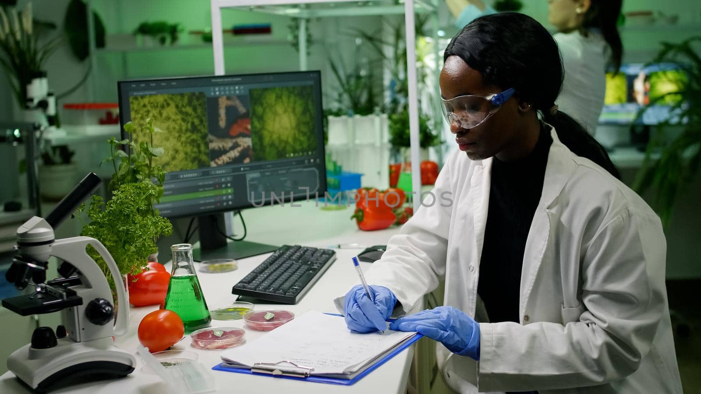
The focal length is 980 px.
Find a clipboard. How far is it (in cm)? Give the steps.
Pixel: (306, 372)
Opposite edges: (212, 368), (422, 336)
Size in pixels = √((422 − 212)² + (368 − 336)²) = 212 px
Actual size ≈ 29.8 cm
Depth = focal length × actual size / size in pixels = 980 × 29.8 / 212 = 137.8 cm
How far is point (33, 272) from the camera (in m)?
1.311
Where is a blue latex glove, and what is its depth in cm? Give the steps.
Pixel: (445, 328)
Opposite edges: (397, 319), (479, 339)
Size in pixels = √((479 − 397)² + (339 − 319)²) = 84 px
Actual size ≈ 12.8 cm
Depth = focal length × actual size / size in pixels = 980 × 12.8 / 84 = 149.3 cm
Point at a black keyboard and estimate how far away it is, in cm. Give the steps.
Pixel: (286, 274)
Opposite edges: (232, 293), (335, 254)
Size in pixels = √((335 − 232)² + (293 − 254)²) = 110 px
Actual size ≈ 20.0 cm
Depth = focal length × actual size / size in pixels = 980 × 20.0 / 110 = 178.2 cm
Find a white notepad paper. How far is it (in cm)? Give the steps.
Pixel: (318, 347)
Opposite edges: (221, 354), (415, 334)
Size in pixels = √((415 − 221)² + (354 − 334)²) = 195 px
Actual size ≈ 28.6 cm
Depth = focal length × actual size / size in pixels = 980 × 28.6 / 195 = 143.7 cm
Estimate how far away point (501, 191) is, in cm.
168.6
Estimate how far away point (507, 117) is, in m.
1.559
